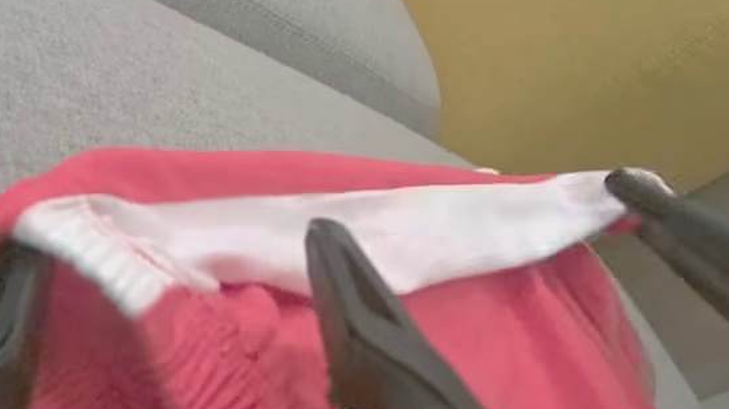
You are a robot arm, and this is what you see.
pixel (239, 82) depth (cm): 30.9
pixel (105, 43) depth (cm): 23.3
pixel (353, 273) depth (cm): 9.7
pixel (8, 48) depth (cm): 18.3
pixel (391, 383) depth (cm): 8.1
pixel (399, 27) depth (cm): 71.5
